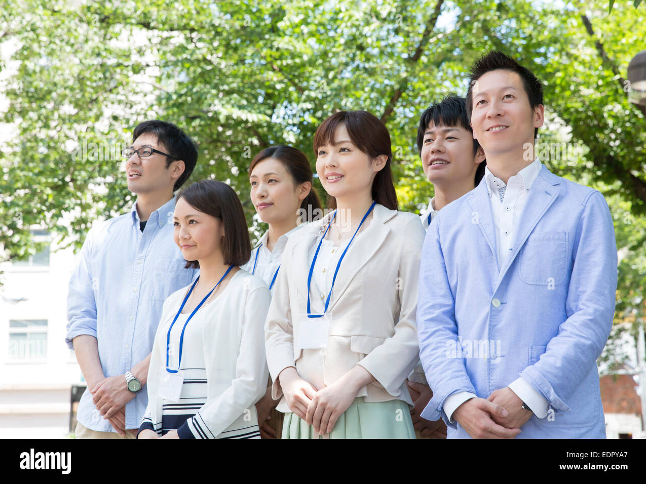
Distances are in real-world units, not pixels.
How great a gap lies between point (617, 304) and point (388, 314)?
1015 centimetres

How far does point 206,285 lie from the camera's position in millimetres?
3184

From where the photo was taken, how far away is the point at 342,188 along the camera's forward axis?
284cm

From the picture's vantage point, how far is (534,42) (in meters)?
9.33

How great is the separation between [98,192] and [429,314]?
25.4 ft

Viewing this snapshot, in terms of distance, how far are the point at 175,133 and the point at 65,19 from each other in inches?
241

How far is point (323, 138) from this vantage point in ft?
9.53

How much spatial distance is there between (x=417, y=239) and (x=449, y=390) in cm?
73

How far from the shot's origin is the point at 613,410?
71.5 ft

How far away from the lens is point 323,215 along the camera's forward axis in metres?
3.85

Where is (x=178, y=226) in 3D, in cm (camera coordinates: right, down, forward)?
(-71, -8, 319)

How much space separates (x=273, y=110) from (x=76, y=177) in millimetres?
2883

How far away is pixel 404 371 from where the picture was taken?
2.54 m

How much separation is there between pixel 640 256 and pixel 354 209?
13364 millimetres

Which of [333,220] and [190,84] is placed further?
[190,84]

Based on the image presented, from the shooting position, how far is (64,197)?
8.86 meters

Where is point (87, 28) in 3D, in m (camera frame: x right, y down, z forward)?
(-3.26, -2.97, 9.04)

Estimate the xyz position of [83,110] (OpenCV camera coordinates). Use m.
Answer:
(-3.33, -1.83, 9.05)

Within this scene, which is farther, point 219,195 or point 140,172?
point 140,172

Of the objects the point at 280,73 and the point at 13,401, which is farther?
the point at 13,401

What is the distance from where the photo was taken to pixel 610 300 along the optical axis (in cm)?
222

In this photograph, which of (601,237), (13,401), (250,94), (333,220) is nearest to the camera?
(601,237)

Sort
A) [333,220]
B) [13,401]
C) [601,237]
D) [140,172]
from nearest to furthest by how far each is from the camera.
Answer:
1. [601,237]
2. [333,220]
3. [140,172]
4. [13,401]
